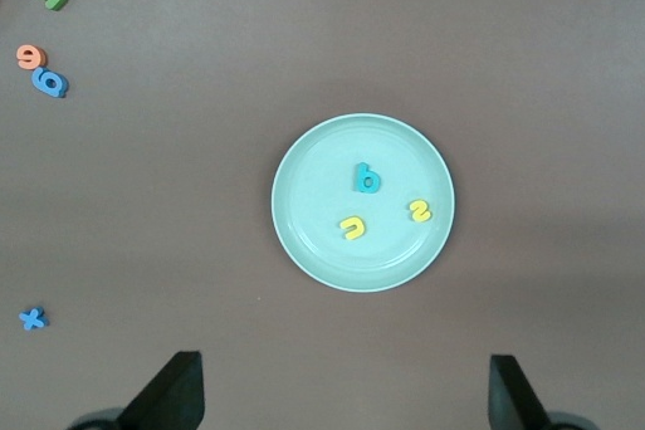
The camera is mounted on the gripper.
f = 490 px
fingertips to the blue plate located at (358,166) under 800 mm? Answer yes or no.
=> Yes
